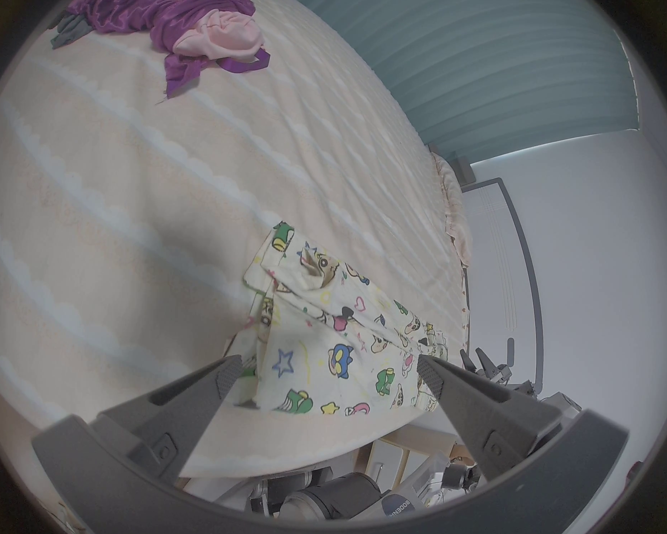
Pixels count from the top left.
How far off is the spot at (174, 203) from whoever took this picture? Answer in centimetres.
Around 11.3 cm
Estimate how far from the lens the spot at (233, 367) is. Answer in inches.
Around 3.1 in
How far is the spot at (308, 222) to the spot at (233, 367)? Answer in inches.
Around 6.4 in
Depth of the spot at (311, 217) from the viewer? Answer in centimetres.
Around 20.8 cm
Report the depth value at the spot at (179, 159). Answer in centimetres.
Around 11.6 cm
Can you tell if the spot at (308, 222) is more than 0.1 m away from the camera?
Yes
